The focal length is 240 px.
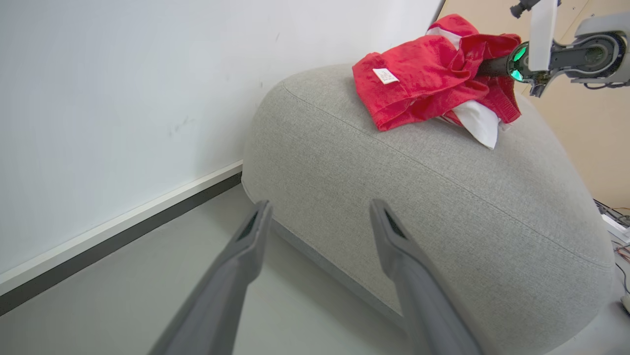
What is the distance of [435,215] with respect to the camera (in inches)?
11.48

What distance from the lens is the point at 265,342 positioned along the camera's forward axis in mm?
396

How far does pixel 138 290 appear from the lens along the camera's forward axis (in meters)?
0.40

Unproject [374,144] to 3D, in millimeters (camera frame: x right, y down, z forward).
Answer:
(80, -57, 320)

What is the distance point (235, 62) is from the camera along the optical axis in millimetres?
447

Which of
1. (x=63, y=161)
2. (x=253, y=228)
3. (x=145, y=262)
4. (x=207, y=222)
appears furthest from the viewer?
(x=207, y=222)

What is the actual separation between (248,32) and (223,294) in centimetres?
49.4

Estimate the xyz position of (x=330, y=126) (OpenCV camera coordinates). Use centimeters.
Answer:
(2.2, -8.5, 33.9)

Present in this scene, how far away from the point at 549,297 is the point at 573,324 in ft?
0.17

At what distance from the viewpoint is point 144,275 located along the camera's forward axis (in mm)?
424

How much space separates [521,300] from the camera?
0.885ft

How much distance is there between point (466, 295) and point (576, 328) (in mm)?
128

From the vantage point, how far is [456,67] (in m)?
0.31

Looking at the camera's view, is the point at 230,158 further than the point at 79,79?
Yes

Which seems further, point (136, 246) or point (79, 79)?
point (136, 246)

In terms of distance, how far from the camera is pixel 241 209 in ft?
1.96

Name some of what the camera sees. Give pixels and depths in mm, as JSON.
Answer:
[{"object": "dark baseboard", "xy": [125, 235], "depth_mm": 439}, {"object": "red clothing", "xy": [418, 84], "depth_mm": 301}, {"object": "light grey seat", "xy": [418, 197], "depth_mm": 298}]

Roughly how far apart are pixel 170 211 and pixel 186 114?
0.21 m
